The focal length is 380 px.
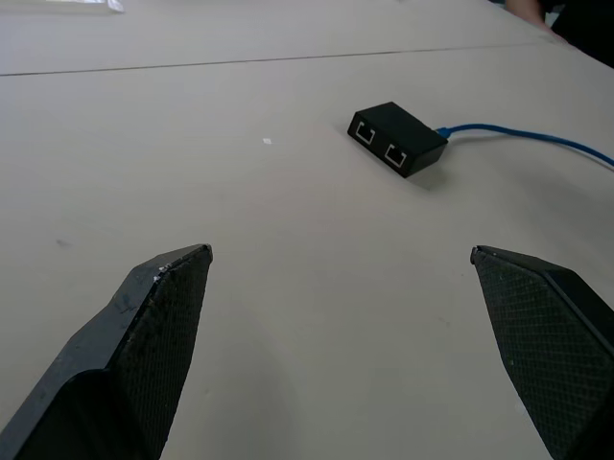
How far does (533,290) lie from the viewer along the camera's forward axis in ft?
0.25

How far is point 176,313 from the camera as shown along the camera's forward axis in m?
0.08

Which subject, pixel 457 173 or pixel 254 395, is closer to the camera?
pixel 254 395

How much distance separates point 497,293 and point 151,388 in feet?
0.25

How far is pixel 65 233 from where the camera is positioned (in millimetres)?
150

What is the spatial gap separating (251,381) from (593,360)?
0.279 feet

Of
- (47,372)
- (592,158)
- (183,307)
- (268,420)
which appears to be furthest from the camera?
(592,158)

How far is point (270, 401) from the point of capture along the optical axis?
4.41 inches

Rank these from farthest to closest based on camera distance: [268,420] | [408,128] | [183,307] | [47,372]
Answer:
[408,128] > [268,420] > [183,307] > [47,372]

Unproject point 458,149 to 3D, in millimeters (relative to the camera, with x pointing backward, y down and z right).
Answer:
(-283, -62, 114)

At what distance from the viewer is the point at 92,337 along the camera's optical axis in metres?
0.06

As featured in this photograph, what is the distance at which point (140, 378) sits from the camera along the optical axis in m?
0.06

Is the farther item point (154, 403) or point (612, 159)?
point (612, 159)

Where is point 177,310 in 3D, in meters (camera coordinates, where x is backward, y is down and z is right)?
(-0.076, 0.016, -0.026)

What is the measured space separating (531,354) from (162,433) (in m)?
0.07

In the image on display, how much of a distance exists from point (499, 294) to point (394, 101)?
24.9 centimetres

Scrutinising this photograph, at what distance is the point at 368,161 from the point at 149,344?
20.2 centimetres

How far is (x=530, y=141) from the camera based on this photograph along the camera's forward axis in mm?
322

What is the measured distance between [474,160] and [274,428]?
24.3 cm

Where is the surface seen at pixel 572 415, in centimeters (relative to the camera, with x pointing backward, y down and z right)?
(-6.3, 3.1, 4.5)

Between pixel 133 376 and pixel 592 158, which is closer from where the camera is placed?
pixel 133 376

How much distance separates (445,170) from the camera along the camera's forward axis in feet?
0.85

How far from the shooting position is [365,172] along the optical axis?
0.23 metres
